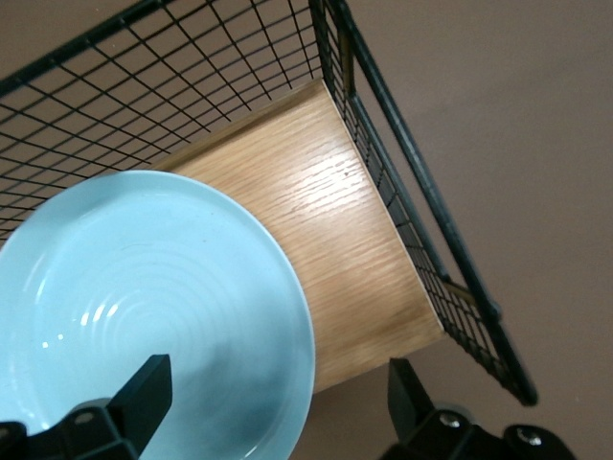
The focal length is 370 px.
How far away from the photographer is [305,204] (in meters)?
0.200

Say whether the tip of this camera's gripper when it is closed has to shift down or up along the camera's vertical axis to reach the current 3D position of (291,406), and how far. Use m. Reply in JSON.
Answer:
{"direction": "down", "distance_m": 0.031}

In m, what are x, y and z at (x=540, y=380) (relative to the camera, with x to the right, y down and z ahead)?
(0.208, 0.134, 0.330)

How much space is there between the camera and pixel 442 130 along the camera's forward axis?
1.138ft

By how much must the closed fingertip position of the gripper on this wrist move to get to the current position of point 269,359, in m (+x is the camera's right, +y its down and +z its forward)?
(-0.010, 0.008, 0.032)

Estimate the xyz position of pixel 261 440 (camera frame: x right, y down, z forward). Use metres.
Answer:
(-0.025, 0.110, 0.194)

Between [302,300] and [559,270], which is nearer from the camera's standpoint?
[302,300]

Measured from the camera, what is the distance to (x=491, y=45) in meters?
0.342

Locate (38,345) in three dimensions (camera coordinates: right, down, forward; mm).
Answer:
(-154, 65, 209)

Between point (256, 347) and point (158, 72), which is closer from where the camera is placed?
point (256, 347)

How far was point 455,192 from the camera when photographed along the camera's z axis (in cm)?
34.4

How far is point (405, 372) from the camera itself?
0.431 ft

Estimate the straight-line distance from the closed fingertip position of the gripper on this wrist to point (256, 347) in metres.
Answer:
0.037

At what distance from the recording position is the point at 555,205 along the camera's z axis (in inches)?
13.05

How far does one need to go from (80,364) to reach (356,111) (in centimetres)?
20.3

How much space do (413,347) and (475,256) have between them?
18.2cm

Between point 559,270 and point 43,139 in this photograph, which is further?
point 43,139

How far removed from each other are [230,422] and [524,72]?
37.3 centimetres

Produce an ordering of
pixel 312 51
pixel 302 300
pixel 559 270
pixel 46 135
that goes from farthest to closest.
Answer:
pixel 46 135, pixel 312 51, pixel 559 270, pixel 302 300

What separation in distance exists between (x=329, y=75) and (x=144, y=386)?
167 mm

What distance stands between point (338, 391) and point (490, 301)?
0.289 m

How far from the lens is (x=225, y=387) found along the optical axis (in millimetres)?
199

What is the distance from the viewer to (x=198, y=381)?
0.201m

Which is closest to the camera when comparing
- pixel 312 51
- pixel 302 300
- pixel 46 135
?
pixel 302 300

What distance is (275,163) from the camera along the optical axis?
0.665 ft

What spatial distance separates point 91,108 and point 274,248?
32.4 centimetres

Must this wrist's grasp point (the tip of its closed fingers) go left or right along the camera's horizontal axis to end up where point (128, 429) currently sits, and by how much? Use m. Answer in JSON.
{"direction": "left", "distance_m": 0.045}
